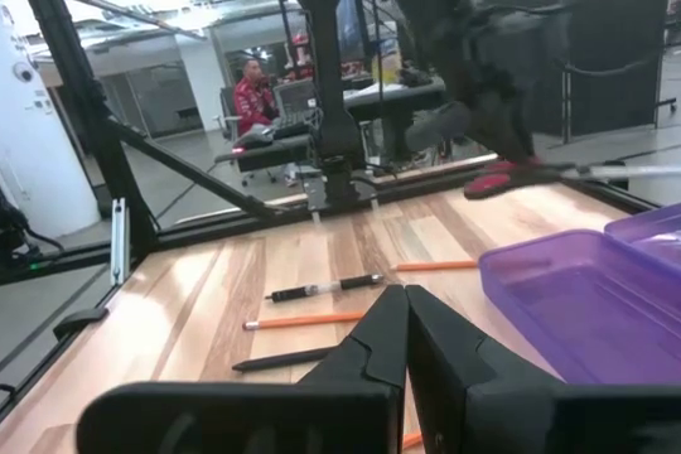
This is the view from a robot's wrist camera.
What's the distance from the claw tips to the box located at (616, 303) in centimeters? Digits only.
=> 35.3
